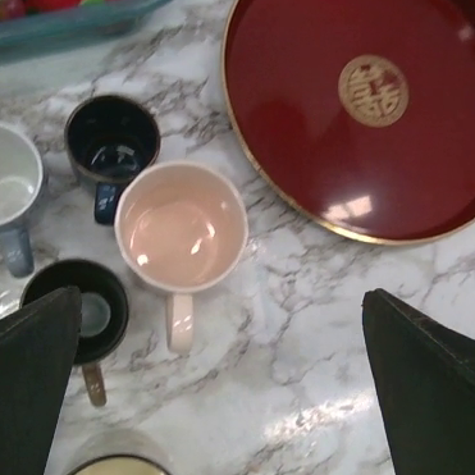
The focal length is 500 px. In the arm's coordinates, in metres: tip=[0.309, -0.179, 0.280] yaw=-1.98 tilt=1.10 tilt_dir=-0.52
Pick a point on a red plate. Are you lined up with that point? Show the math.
Red plate: pixel (373, 81)
Spot straight below the gripper: (170, 326)
Gap right in the picture: about 0.188 m
Gap up in the picture: about 0.234 m
Picture right, in the arm's axes = (cos(yaw), sin(yaw)) = (cos(-1.98), sin(-1.98)) = (-0.398, -0.917)
Picture up, in the arm's axes = (-sin(yaw), cos(yaw)) = (0.917, -0.398)
Move = gap right * picture right + gap up * picture up = 0.188 * (-0.398, -0.917) + 0.234 * (0.917, -0.398) = (0.140, -0.266) m
New position = tip + move = (0.309, -0.179) + (0.140, -0.266) = (0.449, -0.445) m
Distance to move = sqrt(0.140^2 + (-0.266)^2) = 0.301 m
Lined up (within 0.02 m)? 0.301 >= 0.02, so no
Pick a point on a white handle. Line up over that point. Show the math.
White handle: pixel (179, 302)
Spot straight below the gripper: (170, 326)
Gap right in the picture: about 0.005 m
Gap up in the picture: about 0.015 m
Picture right, in the arm's axes = (cos(yaw), sin(yaw)) = (cos(-1.98), sin(-1.98)) = (-0.398, -0.917)
Picture up, in the arm's axes = (-sin(yaw), cos(yaw)) = (0.917, -0.398)
Move = gap right * picture right + gap up * picture up = 0.005 * (-0.398, -0.917) + 0.015 * (0.917, -0.398) = (0.012, -0.011) m
New position = tip + move = (0.309, -0.179) + (0.012, -0.011) = (0.321, -0.190) m
Distance to move = sqrt(0.012^2 + (-0.011)^2) = 0.016 m
Lined up before moving (within 0.02 m)? 0.016 < 0.02, so yes
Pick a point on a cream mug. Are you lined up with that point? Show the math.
Cream mug: pixel (182, 231)
Spot straight below the gripper: (170, 326)
Gap right in the picture: about 0.013 m
Gap up in the picture: about 0.081 m
Picture right, in the arm's axes = (cos(yaw), sin(yaw)) = (cos(-1.98), sin(-1.98)) = (-0.398, -0.917)
Picture up, in the arm's axes = (-sin(yaw), cos(yaw)) = (0.917, -0.398)
Move = gap right * picture right + gap up * picture up = 0.013 * (-0.398, -0.917) + 0.081 * (0.917, -0.398) = (0.069, -0.044) m
New position = tip + move = (0.309, -0.179) + (0.069, -0.044) = (0.378, -0.223) m
Distance to move = sqrt(0.069^2 + (-0.044)^2) = 0.082 m
Lined up (within 0.02 m)? 0.082 >= 0.02, so no
